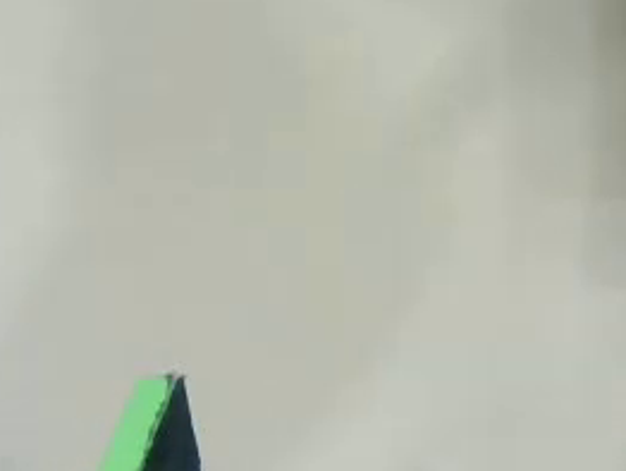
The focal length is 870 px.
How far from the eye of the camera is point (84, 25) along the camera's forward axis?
31.1 centimetres

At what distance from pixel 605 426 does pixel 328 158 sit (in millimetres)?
171

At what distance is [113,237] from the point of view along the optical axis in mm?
340

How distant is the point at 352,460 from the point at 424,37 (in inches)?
7.25

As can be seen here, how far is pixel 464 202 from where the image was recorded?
328 mm

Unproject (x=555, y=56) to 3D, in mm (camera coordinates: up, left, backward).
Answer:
(66, -90, -306)

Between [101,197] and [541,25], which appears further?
[101,197]

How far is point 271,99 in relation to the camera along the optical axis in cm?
31.8

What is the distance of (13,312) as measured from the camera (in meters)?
0.35

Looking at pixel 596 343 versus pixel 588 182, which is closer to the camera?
pixel 588 182

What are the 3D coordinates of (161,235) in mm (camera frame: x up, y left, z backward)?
(-1, 60, -338)

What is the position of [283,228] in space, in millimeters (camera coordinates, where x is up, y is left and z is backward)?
(3, 12, -335)

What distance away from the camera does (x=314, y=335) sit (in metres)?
0.35

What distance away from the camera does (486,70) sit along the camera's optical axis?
1.016ft

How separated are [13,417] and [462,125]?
237 mm

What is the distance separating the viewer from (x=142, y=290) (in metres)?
0.35

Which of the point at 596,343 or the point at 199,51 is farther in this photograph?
the point at 596,343

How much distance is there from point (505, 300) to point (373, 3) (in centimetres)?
12.9

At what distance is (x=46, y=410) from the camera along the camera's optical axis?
37.0 centimetres

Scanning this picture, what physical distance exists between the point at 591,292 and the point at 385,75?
0.12 meters

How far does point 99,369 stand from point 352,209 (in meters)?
0.13
